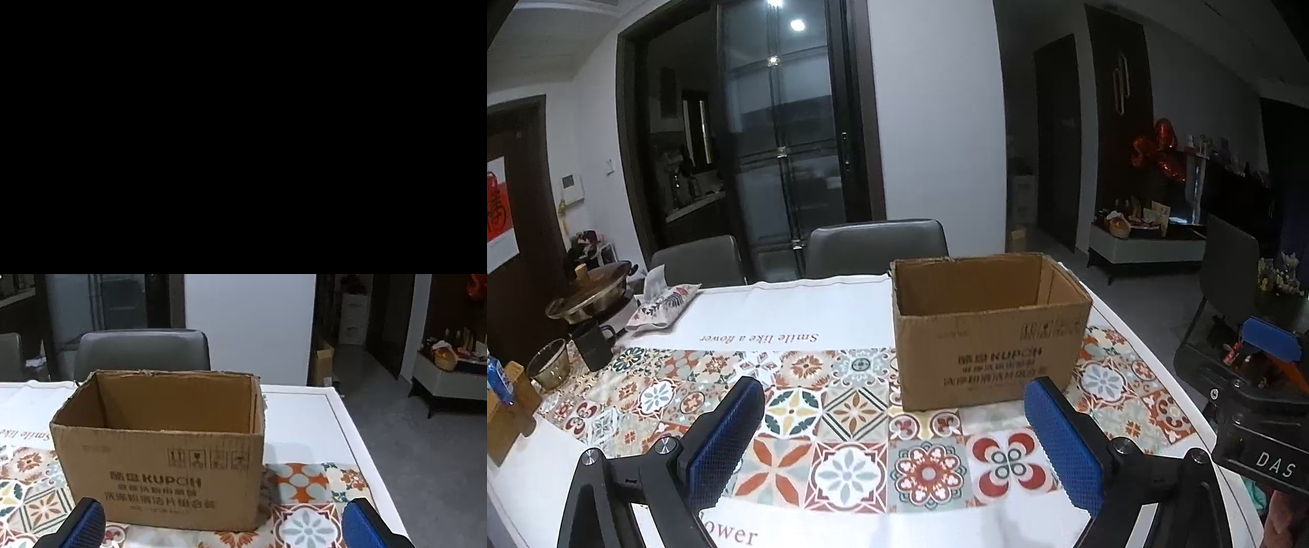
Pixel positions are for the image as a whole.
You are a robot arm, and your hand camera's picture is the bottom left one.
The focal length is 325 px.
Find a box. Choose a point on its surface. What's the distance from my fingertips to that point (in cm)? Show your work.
Where the fingertips would meet: at (226, 496), depth ≈ 12.9 cm
Box: at (161, 466), depth ≈ 32.7 cm
Ahead = object depth − fingertip depth = 32.7 − 12.9 = 19.8 cm
Right of the fingertips ≈ -6.5 cm
Down from the fingertips ≈ 2.4 cm
Straight-line distance = √(ahead² + right² + down²) = √(19.8² + (-6.5)² + 2.4²) = 21.0 cm
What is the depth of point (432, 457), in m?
1.625
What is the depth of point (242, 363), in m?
1.550
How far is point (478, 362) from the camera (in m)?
1.803
